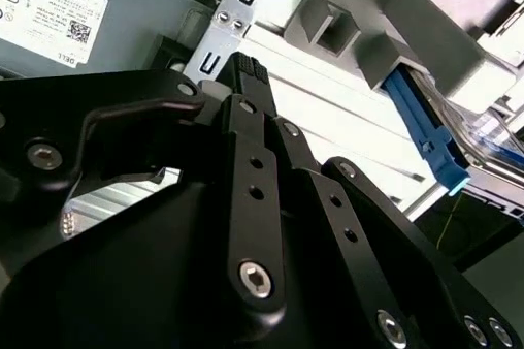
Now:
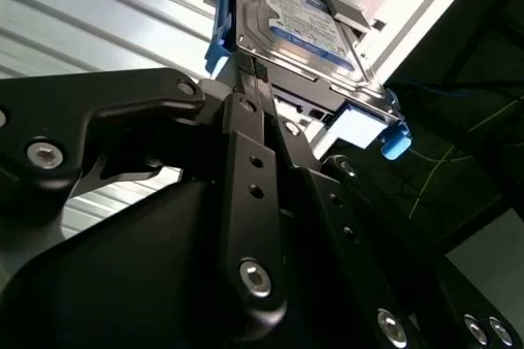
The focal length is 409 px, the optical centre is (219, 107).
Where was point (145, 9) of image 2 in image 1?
[299, 86]
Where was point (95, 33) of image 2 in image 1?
hidden
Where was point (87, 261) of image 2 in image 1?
on the gripper
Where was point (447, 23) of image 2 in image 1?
hidden
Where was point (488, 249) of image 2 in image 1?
[516, 261]
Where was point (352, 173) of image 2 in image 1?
on the gripper
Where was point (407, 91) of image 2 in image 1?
hidden
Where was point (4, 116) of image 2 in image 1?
on the gripper
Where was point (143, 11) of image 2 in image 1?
[297, 87]
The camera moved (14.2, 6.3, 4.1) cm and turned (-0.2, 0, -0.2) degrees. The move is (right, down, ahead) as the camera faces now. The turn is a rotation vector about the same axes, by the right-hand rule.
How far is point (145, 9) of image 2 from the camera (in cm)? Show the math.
Match in image 1: (299, 86)
Lens distortion: small
Without the rotation = (299, 86) rotated by (0.2, 0, 0.2) degrees = (299, 85)
Shift in x = 299 - 145 = 154 px
Pixels from centre = 299 - 219 = 80 px
Depth = (focal length × move right - pixels from centre × move ahead) / shift = (409 × 14.2 - 80 × 4.1) / 154 = (5807.8 - 328) / 154 = 5479.8 / 154 = 35.6 cm
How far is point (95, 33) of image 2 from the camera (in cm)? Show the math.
Match in image 1: hidden, so can't triangulate
Depth by eye ≈ 36.8 cm
